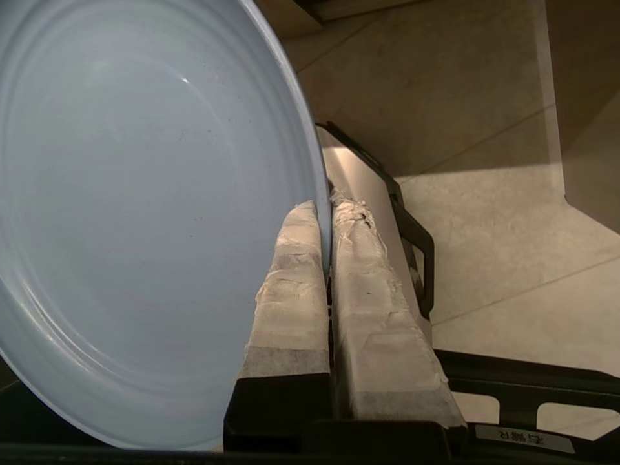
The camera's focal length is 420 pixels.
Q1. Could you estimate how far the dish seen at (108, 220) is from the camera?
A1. 0.181m

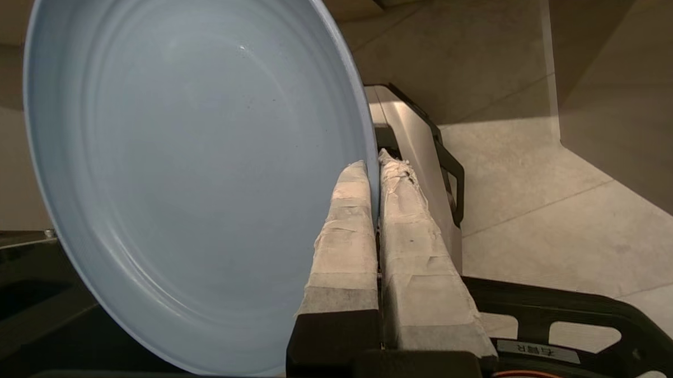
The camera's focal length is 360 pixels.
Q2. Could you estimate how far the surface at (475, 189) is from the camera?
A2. 1.069m

